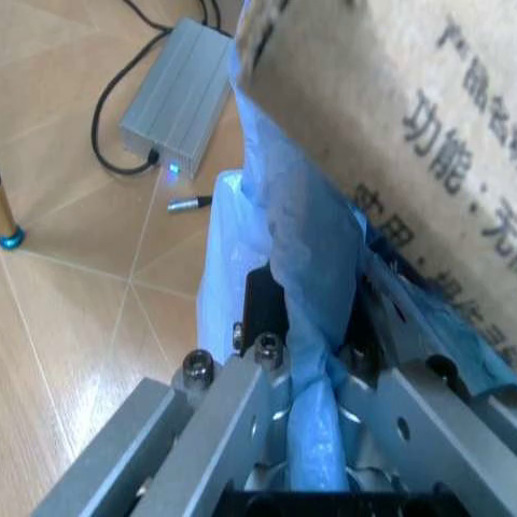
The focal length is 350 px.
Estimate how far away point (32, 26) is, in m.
0.675
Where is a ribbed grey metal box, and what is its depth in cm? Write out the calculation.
Location: (170, 117)
Edges: (157, 149), (209, 29)
Size in the image = sqrt((209 - 157)^2 + (149 - 29)^2) = 131 px
Physical size: about 24.2 cm
Depth = focal length * physical size / size in the image = 350 * 24.2 / 131 = 64.7 cm
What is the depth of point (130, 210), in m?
0.573
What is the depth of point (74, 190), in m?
0.570
